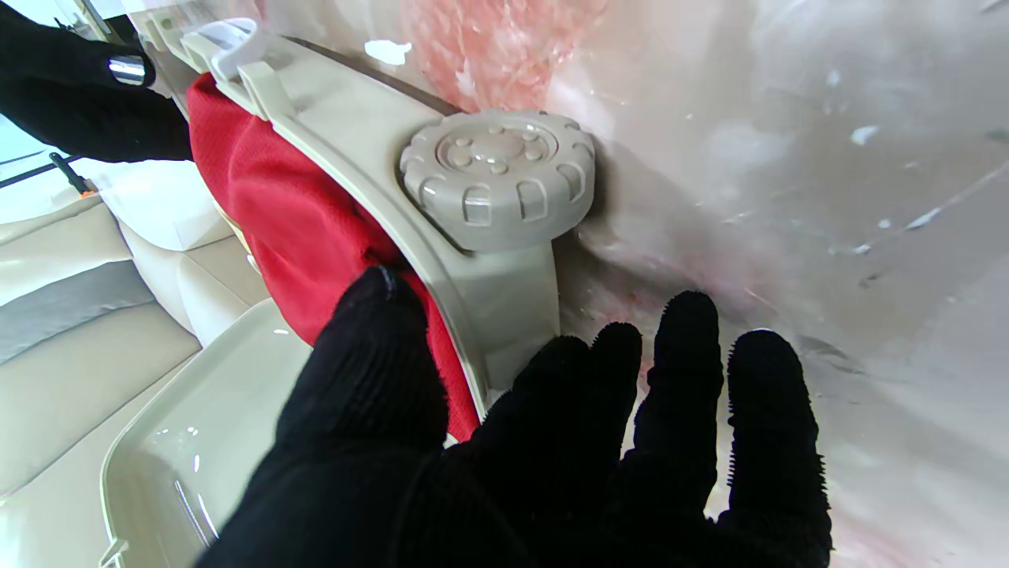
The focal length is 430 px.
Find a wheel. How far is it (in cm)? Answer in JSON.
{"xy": [497, 177], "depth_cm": 11.0}
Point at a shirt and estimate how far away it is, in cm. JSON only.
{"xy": [292, 213], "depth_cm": 15.8}
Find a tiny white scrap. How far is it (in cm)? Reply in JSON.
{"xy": [386, 52], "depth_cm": 19.1}
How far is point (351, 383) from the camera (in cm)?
6.6
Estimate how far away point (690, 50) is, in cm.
10.1
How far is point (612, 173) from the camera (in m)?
0.138
